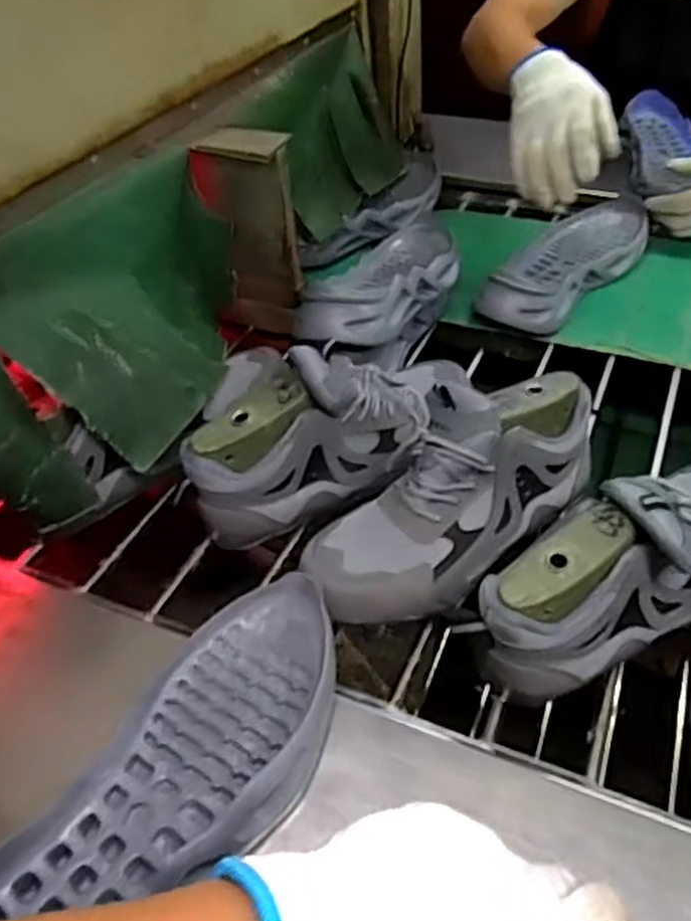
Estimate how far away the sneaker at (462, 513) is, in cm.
56.7
